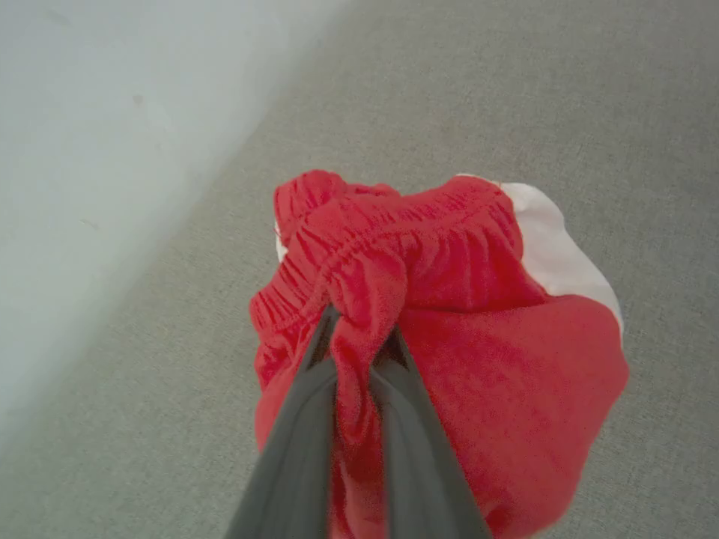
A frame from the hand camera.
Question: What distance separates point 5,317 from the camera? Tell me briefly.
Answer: Close to 32.4 centimetres.

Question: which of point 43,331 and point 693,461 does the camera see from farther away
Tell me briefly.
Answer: Point 43,331 lies farther out.

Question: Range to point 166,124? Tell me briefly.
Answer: Roughly 36.9 centimetres from the viewpoint.

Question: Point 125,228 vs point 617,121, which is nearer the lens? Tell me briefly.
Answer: The closer one is point 617,121.

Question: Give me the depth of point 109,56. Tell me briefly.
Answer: Around 29.8 centimetres.

